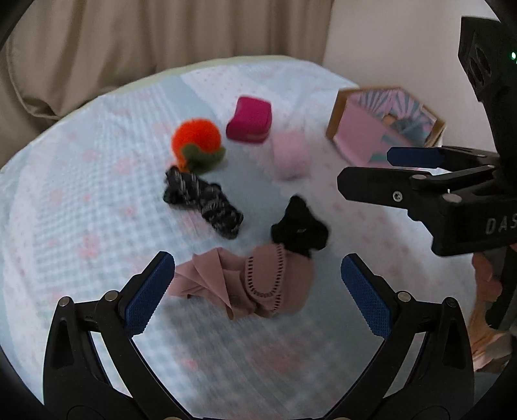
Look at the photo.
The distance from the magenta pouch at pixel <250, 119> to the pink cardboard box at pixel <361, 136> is 7.2 inches.
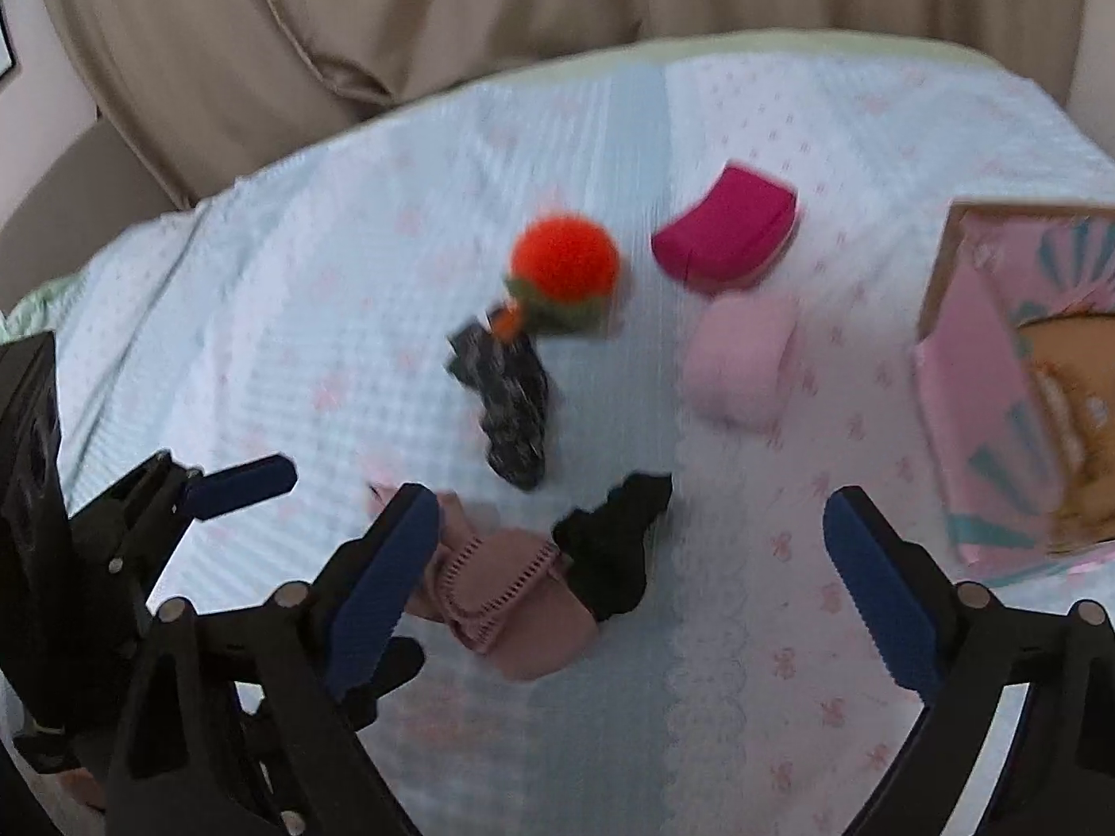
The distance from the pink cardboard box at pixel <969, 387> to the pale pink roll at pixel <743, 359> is 4.6 inches.
